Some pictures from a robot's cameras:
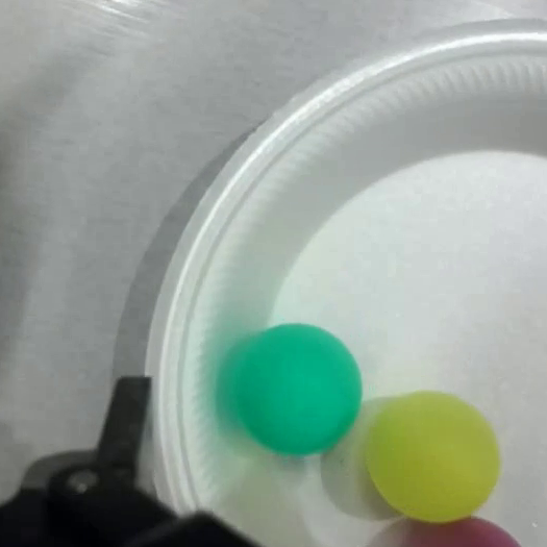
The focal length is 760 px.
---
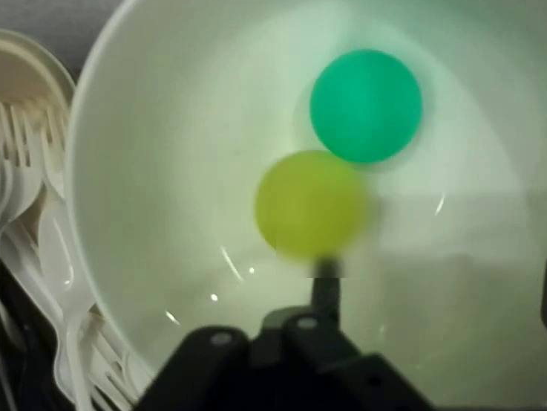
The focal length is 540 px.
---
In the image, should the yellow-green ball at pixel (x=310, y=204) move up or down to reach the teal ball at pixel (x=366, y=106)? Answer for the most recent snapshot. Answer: up
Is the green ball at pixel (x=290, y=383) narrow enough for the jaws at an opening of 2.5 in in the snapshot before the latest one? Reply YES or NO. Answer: YES.
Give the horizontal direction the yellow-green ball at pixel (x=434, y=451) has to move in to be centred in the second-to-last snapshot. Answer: left
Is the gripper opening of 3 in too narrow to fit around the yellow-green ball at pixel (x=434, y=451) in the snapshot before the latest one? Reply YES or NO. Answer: NO.
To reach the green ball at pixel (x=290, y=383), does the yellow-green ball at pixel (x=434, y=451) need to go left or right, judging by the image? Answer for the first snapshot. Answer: left
